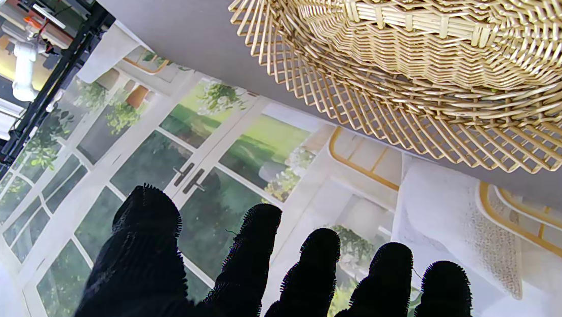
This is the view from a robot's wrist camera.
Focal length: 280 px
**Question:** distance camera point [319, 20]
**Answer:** Approximately 30.1 cm

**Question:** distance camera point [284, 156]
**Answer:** Approximately 61.8 cm

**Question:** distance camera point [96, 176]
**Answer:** Approximately 78.3 cm

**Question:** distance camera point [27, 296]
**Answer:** Approximately 67.3 cm

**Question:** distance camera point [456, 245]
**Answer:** Approximately 44.2 cm

